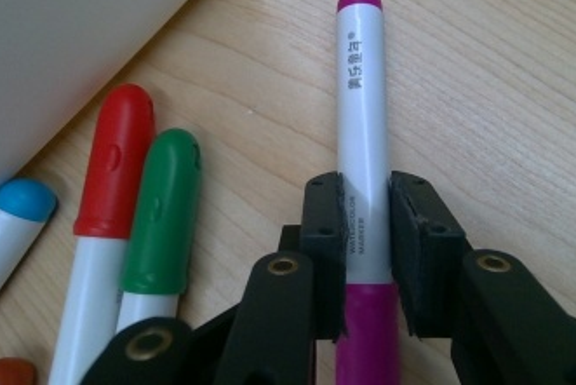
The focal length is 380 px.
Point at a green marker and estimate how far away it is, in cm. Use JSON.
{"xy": [162, 234], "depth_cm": 10.4}
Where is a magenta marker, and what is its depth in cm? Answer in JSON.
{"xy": [369, 345], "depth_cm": 8.0}
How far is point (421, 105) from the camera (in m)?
0.12
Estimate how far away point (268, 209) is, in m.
0.12
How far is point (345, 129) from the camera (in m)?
0.09
